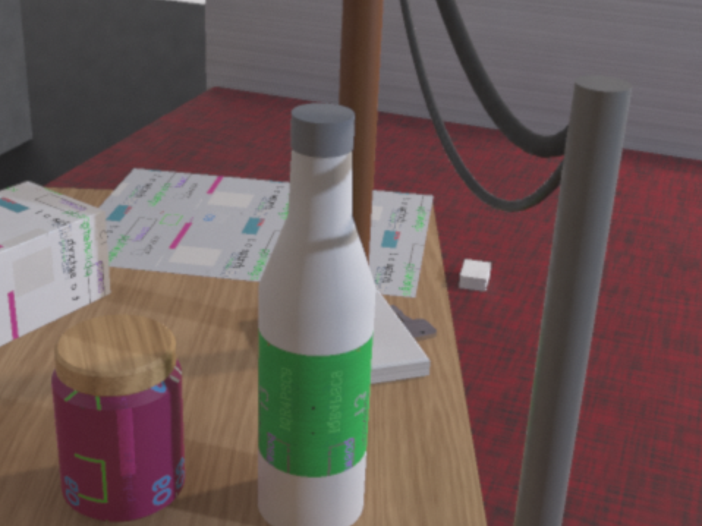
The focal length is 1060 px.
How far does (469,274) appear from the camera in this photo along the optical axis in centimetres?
84.6

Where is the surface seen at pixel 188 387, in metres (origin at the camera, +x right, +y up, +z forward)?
(-0.108, -0.083, 0.701)

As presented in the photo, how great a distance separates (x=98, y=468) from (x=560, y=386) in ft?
0.829

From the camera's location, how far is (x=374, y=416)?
680mm

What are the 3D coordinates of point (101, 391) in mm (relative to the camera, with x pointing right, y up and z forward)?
(-127, -66, 538)

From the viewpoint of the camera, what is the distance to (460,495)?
24.12 inches

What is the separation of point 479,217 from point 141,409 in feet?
1.642

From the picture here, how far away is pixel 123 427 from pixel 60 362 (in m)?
0.046

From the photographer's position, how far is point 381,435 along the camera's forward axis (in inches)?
26.06

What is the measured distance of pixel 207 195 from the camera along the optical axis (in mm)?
992

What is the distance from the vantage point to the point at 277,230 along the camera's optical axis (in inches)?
36.55

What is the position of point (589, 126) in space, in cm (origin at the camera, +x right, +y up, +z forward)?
(9.0, 5.1, 39.8)

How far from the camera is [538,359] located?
452 millimetres

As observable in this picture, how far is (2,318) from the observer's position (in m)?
0.731

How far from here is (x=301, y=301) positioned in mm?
515
